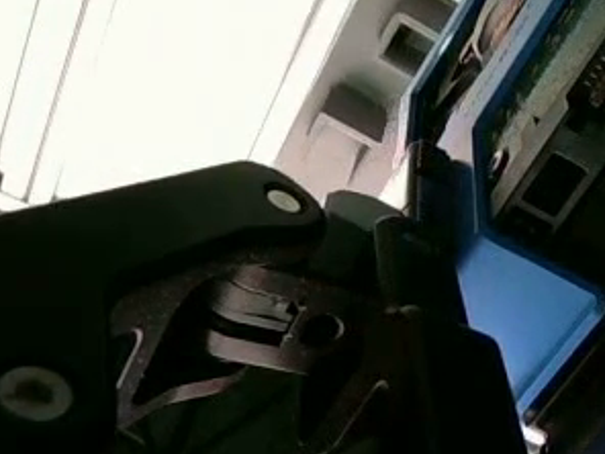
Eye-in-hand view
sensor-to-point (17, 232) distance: 3.5 inches
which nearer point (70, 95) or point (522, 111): point (522, 111)
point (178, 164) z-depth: 21.1 inches
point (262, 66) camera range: 19.6 inches
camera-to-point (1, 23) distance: 20.3 inches
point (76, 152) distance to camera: 21.5 inches
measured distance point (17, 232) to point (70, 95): 18.1 inches
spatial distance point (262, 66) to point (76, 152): 5.4 inches
